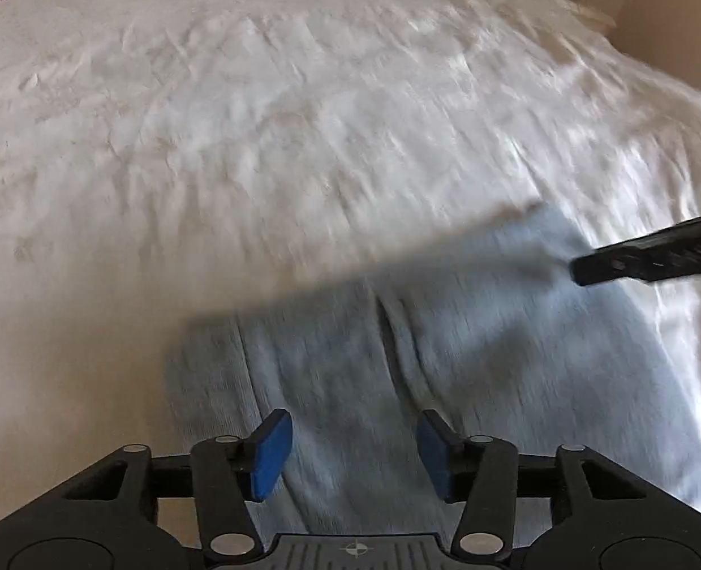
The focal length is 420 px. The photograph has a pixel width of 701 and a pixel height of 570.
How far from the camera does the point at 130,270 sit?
0.786ft

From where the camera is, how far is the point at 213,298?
233mm

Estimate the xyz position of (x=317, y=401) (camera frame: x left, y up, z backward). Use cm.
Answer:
(1.6, -5.7, -20.0)

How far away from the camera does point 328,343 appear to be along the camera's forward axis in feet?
0.724

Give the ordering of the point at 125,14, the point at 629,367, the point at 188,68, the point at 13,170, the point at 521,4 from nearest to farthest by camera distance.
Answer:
the point at 629,367
the point at 13,170
the point at 188,68
the point at 125,14
the point at 521,4

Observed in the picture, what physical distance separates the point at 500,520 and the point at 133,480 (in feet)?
0.246

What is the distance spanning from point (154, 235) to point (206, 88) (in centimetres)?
19.8

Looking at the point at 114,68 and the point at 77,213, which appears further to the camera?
the point at 114,68

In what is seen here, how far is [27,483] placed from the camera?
15.5 cm

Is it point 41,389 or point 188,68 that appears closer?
point 41,389

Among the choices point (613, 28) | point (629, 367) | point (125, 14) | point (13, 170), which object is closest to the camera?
point (629, 367)

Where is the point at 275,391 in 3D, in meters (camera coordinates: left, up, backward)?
(0.037, -0.052, -0.201)

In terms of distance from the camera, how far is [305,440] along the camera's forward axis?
18.8 cm

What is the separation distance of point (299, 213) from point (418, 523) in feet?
0.664

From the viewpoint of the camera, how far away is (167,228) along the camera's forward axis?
0.262 metres

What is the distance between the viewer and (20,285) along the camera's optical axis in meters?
0.224

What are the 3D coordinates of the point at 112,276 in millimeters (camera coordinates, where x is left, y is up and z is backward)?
(150, 8, -236)

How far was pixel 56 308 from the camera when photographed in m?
0.218

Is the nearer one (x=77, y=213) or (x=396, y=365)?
(x=396, y=365)

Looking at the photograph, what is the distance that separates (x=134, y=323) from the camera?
0.219m

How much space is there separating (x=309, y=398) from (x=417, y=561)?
151 mm

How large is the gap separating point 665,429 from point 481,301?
0.509 feet

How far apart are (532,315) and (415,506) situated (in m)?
0.139
